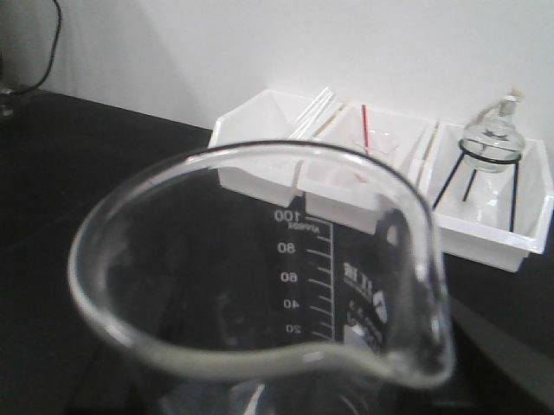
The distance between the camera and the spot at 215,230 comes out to 0.14 m.
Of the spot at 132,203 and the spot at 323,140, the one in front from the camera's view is the spot at 132,203.
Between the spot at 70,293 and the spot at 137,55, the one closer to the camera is the spot at 70,293.
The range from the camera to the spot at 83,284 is 0.09 m.
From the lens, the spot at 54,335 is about 0.44 m away.
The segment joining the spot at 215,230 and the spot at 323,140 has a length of 0.51 m.
